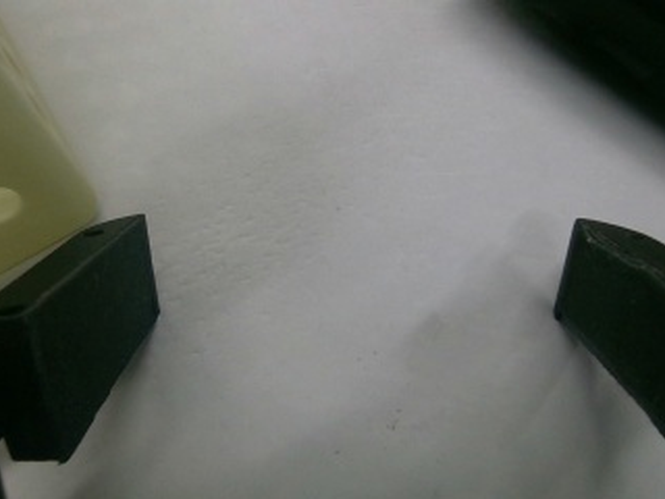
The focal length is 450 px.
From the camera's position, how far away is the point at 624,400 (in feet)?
0.300

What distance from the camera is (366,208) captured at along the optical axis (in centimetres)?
10.9

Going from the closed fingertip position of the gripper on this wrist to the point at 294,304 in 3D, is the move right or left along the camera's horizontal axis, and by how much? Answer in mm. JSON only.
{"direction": "left", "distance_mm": 17}

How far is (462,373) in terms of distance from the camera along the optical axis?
93 millimetres

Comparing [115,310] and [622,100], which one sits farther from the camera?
[622,100]

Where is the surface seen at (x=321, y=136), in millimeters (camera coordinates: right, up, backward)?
(-3, 30, -118)

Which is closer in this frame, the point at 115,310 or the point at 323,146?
the point at 115,310

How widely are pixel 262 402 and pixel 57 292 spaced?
4.4 cm

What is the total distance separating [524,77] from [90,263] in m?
0.122

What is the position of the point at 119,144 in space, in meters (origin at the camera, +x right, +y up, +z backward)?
(-0.055, 0.027, -0.116)

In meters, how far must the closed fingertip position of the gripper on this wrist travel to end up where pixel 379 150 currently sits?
0.028

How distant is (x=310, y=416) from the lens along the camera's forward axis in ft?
0.291

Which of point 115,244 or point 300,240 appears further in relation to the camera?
point 300,240

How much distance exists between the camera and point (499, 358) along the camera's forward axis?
0.095 meters

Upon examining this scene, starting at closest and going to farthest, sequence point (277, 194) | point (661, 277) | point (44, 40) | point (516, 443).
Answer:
point (661, 277)
point (516, 443)
point (277, 194)
point (44, 40)

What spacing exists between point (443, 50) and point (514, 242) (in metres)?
0.064

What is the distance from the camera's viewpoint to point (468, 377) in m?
0.093

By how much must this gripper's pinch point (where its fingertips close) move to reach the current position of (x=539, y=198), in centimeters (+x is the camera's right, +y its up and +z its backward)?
(4.2, 1.5, 0.0)

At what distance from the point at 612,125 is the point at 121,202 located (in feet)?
0.427

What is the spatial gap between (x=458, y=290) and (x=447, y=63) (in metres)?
0.070

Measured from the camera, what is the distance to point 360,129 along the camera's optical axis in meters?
0.119

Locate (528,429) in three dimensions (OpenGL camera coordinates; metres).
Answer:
(0.039, -0.035, -0.089)

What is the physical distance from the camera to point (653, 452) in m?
0.087

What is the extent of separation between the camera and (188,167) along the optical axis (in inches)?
4.46

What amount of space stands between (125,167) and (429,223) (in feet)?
0.251

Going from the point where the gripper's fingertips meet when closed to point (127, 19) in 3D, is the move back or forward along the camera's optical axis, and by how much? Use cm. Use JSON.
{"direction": "forward", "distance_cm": 2.3}

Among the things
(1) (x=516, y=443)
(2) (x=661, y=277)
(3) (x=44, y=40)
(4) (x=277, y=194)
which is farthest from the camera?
(3) (x=44, y=40)
